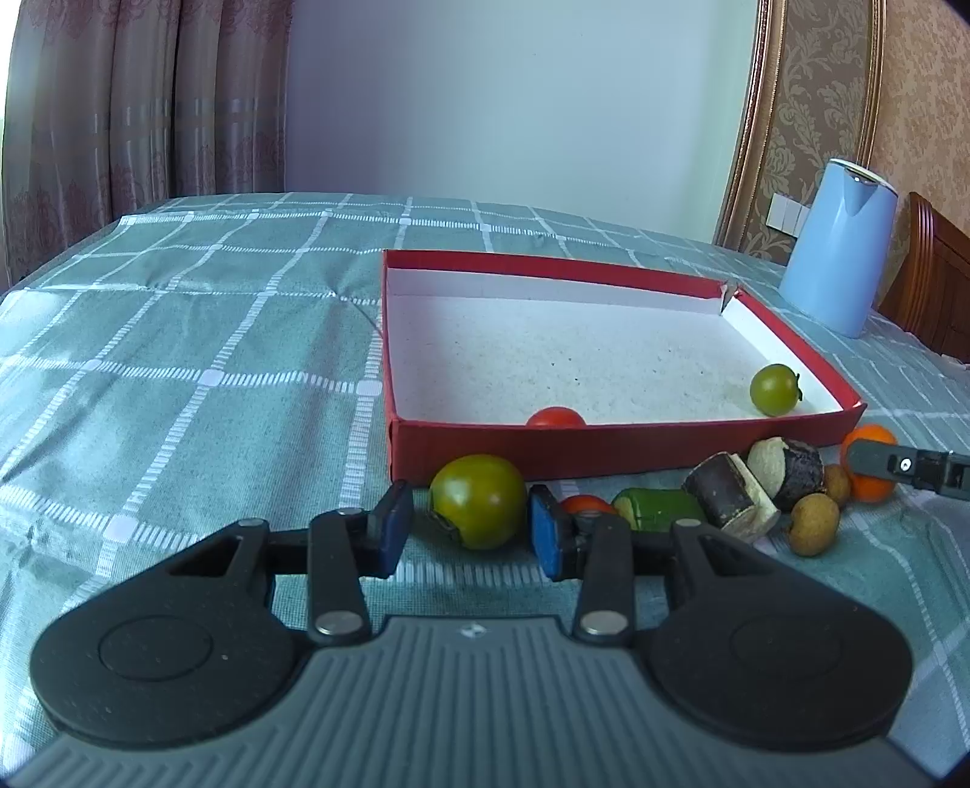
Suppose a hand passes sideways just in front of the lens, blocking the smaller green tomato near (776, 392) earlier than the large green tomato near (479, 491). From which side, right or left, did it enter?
right
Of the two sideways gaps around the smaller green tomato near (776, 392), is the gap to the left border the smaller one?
no
